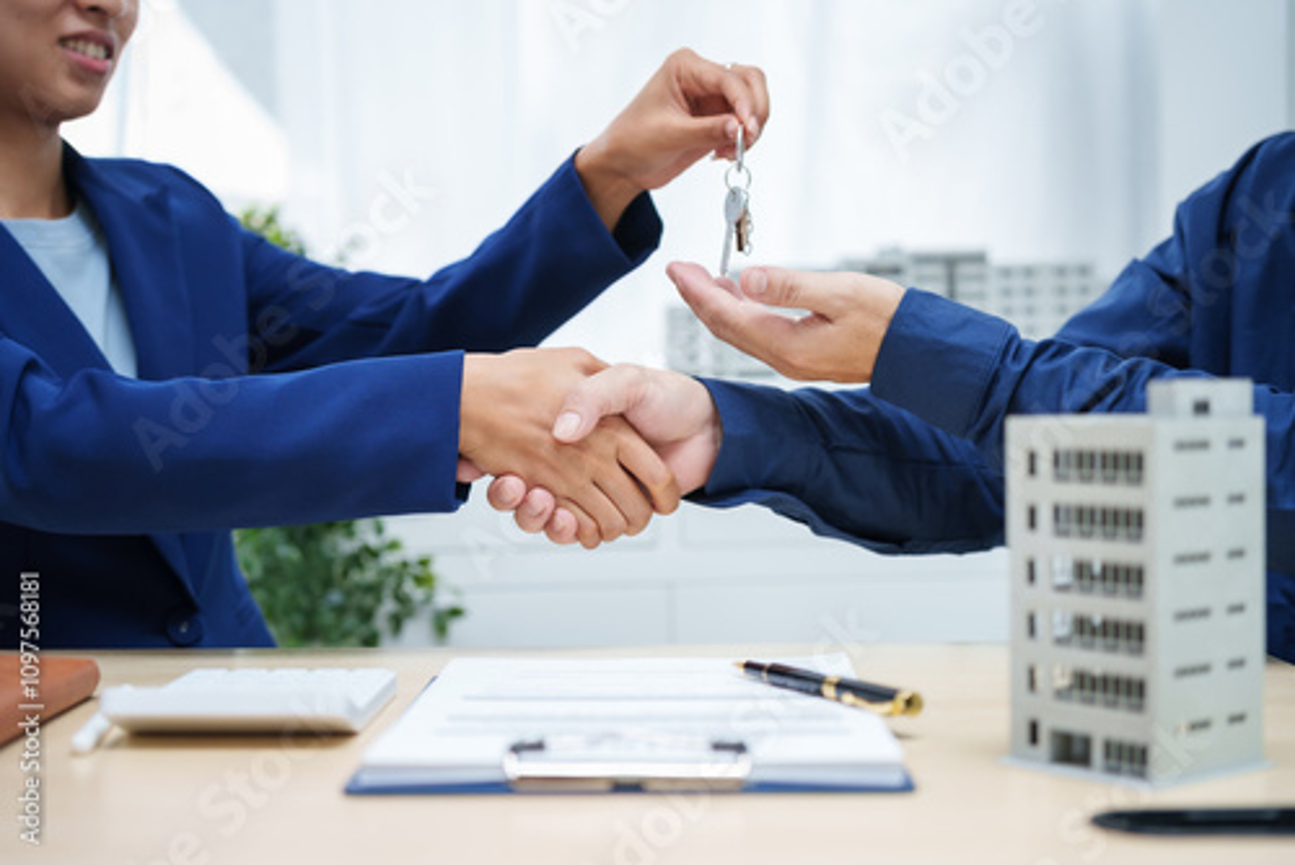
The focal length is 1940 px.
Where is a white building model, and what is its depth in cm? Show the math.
Location: (1138, 586)
Edges: (1133, 778), (1153, 384)
Apparent size = √((1153 - 1133)² + (778 - 384)²) = 395 px
Real size ≈ 16.2 cm
Distance = focal length · real size / apparent size = 1940 · 16.2 / 395 = 79.6 cm
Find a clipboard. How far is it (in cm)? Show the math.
Location: (625, 734)
Edges: (387, 734), (894, 739)
Apparent size = √((894 - 387)² + (739 - 734)²) = 507 px
Real size ≈ 21.9 cm
Distance = focal length · real size / apparent size = 1940 · 21.9 / 507 = 83.8 cm
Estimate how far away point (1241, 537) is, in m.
0.807
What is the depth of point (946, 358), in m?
1.051
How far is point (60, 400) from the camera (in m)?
1.068
